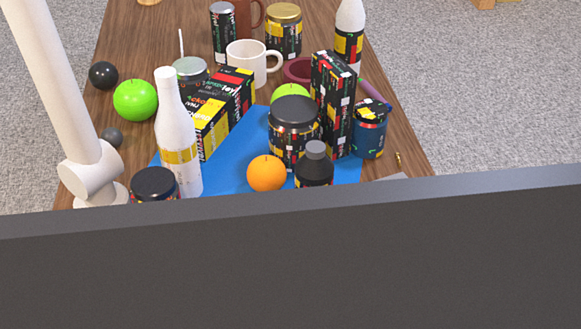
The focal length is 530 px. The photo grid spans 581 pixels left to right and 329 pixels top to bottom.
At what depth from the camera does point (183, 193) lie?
86.5 centimetres

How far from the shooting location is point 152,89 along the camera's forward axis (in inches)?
40.08

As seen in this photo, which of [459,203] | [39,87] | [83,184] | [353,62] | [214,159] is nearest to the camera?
[459,203]

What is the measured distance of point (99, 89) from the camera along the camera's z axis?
1103mm

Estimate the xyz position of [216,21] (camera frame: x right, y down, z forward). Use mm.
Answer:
(-155, -301, 1120)

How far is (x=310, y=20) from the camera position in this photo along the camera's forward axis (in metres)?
1.367

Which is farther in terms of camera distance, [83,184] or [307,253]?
[83,184]

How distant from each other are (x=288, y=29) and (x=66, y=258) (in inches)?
35.95

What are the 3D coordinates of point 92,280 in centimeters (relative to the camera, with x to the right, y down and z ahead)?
(-12.9, 7.6, 34.7)

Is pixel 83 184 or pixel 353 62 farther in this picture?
pixel 353 62

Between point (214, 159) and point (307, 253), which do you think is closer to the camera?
point (307, 253)

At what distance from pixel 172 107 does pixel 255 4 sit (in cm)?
75.2

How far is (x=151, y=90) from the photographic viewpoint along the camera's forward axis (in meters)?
1.013

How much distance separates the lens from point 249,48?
1.147 m

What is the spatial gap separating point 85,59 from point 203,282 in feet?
7.857

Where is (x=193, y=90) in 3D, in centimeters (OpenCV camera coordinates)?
(-18.4, -14.1, 100.9)

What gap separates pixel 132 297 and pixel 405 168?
0.667 metres

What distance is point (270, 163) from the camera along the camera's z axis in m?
0.861

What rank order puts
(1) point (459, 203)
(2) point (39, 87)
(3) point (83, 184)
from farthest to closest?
1. (3) point (83, 184)
2. (2) point (39, 87)
3. (1) point (459, 203)

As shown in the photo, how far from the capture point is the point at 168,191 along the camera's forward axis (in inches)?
28.50

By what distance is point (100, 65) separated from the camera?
1082mm

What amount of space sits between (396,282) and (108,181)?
1.750ft

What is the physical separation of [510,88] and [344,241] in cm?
223.5
